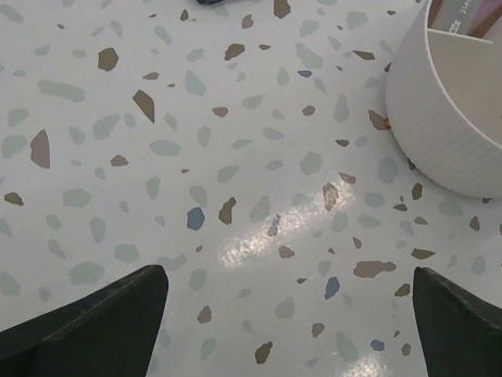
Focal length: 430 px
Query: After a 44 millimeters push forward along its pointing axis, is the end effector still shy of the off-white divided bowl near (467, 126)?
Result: Yes
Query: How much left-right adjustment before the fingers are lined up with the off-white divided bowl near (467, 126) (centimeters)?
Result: 9.5 right
